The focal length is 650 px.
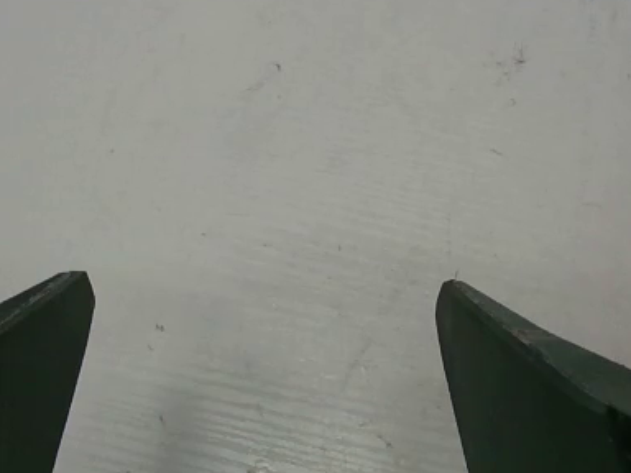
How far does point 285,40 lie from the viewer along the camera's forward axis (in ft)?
0.868

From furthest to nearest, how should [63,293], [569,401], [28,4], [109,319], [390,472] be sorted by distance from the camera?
[28,4], [109,319], [390,472], [63,293], [569,401]

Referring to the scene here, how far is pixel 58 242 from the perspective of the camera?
0.223m

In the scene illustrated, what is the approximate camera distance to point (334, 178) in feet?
0.768

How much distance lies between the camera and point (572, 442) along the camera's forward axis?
0.269 feet

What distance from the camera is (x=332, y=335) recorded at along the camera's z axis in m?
0.207

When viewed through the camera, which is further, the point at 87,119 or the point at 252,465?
the point at 87,119

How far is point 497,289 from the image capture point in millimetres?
214

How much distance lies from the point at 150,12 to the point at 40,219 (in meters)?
0.106

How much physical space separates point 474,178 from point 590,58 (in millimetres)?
76

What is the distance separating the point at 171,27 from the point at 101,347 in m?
0.140

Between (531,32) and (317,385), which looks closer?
(317,385)

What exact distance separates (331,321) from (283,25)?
13.1 cm

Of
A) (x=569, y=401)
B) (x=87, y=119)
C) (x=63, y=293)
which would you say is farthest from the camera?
(x=87, y=119)

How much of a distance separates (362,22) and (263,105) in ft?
0.193

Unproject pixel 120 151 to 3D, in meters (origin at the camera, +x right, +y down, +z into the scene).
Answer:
(-0.074, -0.032, 0.241)

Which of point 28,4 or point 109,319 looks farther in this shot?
point 28,4

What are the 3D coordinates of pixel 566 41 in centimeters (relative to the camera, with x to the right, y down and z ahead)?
(10.0, -7.8, 26.2)

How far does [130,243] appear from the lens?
0.223m

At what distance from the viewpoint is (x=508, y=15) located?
0.269 m

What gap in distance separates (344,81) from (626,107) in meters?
0.107

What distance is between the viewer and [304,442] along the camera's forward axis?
0.631 feet

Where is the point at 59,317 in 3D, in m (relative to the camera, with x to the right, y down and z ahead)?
(-0.052, 0.017, 0.130)
